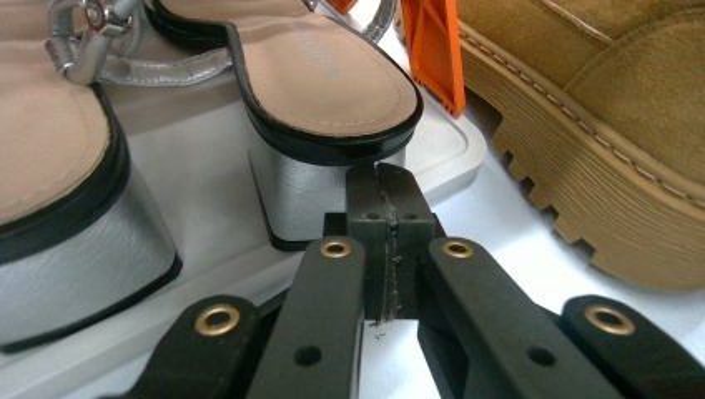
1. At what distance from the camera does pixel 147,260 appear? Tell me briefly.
The z-distance from the camera to pixel 147,260 is 0.107 meters.
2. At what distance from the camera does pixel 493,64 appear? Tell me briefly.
The z-distance from the camera to pixel 493,64 is 0.176 meters.
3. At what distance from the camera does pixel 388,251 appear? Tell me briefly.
The z-distance from the camera to pixel 388,251 is 0.082 meters.
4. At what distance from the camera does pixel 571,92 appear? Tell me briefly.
The z-distance from the camera to pixel 571,92 is 0.146 meters.
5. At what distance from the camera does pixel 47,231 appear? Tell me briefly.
The z-distance from the camera to pixel 47,231 is 0.075 meters.
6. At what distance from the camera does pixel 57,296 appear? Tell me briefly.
The z-distance from the camera to pixel 57,296 is 0.093 meters.
